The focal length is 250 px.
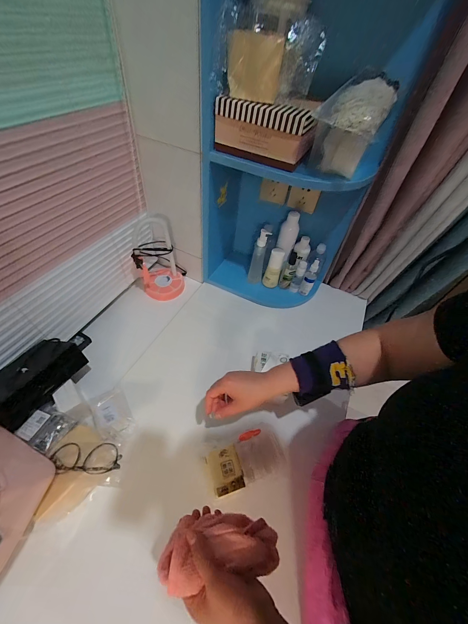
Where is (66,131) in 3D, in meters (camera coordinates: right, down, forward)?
(-0.323, -0.350, 0.478)

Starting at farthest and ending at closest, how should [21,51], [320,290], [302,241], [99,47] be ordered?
[320,290] > [302,241] > [99,47] > [21,51]

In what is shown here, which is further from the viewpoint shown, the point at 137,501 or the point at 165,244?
the point at 165,244

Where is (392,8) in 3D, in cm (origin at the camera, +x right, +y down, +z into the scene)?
(22.9, -43.8, 35.6)

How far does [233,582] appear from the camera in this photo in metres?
0.28

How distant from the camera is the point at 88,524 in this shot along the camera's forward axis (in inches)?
17.94

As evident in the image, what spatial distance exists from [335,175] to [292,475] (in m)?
0.64

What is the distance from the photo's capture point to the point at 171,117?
819 mm

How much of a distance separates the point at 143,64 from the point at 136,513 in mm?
1082

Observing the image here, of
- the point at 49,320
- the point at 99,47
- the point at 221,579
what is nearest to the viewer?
the point at 221,579

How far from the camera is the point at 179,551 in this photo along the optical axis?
30.0 cm

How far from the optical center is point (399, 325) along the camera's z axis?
0.39 m

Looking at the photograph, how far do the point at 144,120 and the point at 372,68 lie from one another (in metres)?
0.71

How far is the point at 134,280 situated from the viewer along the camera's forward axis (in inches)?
32.25

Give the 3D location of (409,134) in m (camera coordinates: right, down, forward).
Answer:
(0.342, -0.345, 0.481)

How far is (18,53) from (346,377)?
739 millimetres

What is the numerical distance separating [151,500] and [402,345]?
0.54 m

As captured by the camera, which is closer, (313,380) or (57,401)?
(313,380)

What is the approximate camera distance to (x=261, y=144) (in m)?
0.51

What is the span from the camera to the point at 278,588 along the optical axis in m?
0.43

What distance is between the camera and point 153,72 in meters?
0.69

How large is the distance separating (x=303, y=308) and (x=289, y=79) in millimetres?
651

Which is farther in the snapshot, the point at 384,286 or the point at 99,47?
the point at 384,286
